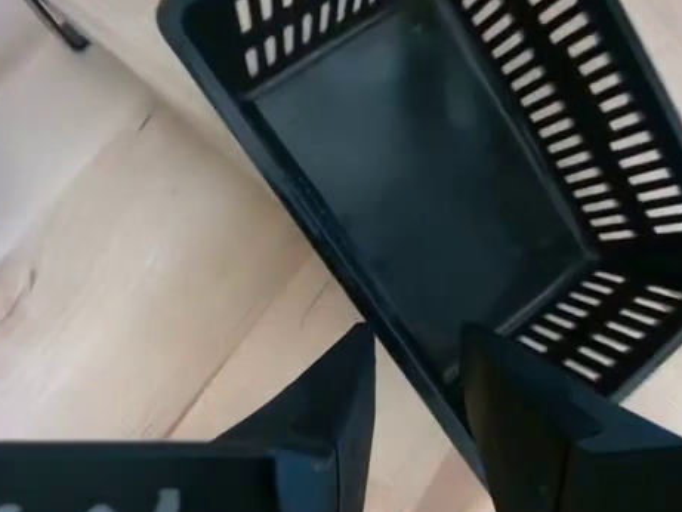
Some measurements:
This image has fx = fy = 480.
the spot at x=472, y=196 z-depth (cm) = 19
the spot at x=8, y=96 observed depth (cm) = 19
depth reading for the spot at x=666, y=17 (cm) = 21
depth at the spot at x=611, y=99 (cm) = 16
the spot at x=156, y=179 depth from viewpoint (cm) = 20
true distance the spot at x=611, y=99 to the spot at x=472, y=196 (cm) = 6
Euclidean the spot at x=156, y=179–the spot at x=666, y=17 (cm) = 24
nearer item, the spot at x=670, y=233 vs the spot at x=191, y=372 = spot at x=670, y=233
